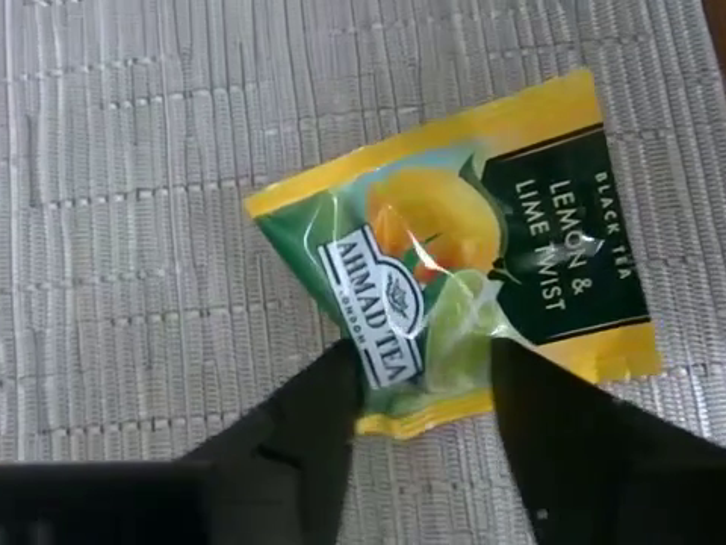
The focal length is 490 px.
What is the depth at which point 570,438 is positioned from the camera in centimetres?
6.8

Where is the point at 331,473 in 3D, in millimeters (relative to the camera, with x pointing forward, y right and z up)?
(76, -5, -31)

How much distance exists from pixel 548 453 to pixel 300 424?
0.039 meters

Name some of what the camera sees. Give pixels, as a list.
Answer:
- yellow-and-green tea packet (452, 259)

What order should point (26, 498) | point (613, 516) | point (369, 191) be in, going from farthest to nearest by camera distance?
point (369, 191)
point (613, 516)
point (26, 498)

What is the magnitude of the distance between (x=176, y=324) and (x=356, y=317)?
57mm

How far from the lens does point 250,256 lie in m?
0.129

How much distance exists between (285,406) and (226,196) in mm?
75

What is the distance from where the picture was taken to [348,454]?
0.090 meters

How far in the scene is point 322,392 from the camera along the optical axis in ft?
0.258

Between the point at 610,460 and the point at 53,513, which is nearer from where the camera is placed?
the point at 53,513

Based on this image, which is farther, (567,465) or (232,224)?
(232,224)

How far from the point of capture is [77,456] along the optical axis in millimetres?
130

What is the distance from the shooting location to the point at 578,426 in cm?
6.6

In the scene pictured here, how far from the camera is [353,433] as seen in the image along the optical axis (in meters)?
0.093

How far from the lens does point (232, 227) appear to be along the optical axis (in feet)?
0.427

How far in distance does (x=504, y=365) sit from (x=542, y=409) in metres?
0.015

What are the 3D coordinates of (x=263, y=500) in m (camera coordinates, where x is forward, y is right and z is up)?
(0.046, -0.009, -0.021)
